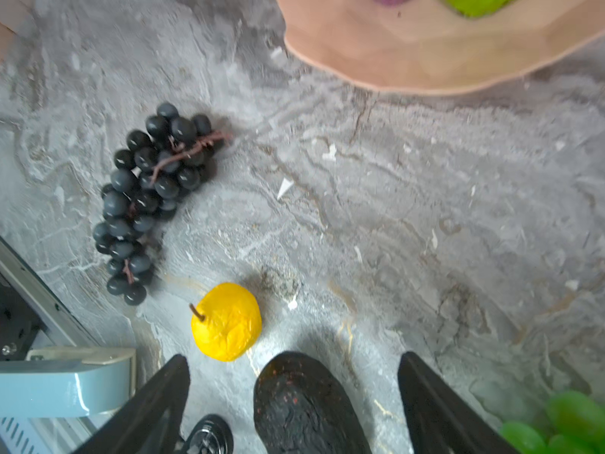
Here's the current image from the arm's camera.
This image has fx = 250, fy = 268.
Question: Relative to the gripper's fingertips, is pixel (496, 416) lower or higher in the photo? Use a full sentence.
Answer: Pixel (496, 416) is lower in the photo.

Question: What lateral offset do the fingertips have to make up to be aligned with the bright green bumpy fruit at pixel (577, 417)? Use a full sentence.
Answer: For the fingers to line up with the bright green bumpy fruit at pixel (577, 417), the hand should shift 13.5 centimetres to the right.

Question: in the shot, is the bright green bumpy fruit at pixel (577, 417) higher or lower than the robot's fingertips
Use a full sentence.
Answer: In the shot, the bright green bumpy fruit at pixel (577, 417) appears lower than the robot's fingertips.

